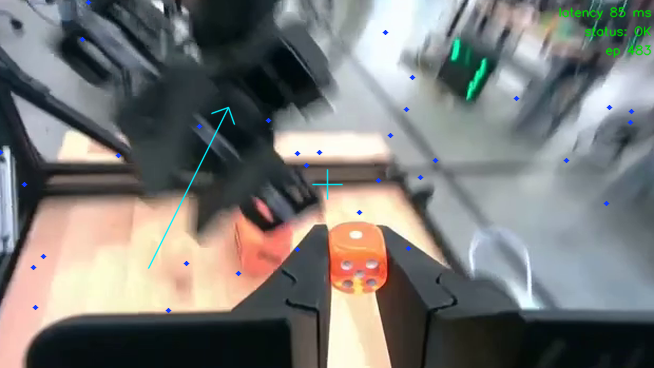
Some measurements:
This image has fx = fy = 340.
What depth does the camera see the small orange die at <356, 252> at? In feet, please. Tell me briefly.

Its depth is about 0.3 feet.

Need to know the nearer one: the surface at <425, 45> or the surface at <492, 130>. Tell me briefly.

The closer one is the surface at <492, 130>.

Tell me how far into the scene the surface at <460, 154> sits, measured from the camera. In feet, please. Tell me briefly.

About 9.7 feet from the camera.

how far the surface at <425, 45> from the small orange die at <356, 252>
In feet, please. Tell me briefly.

About 14.8 feet apart.

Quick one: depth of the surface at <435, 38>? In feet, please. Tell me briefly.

13.3 feet, roughly.

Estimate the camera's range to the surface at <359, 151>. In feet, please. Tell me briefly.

I'd estimate 3.0 feet.

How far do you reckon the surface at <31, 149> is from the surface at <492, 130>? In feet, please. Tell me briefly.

Best guess: 12.1 feet.

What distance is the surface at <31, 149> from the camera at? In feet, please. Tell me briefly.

Approximately 1.8 feet.

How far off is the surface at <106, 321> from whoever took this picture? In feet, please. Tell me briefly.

Depth: 0.1 feet.

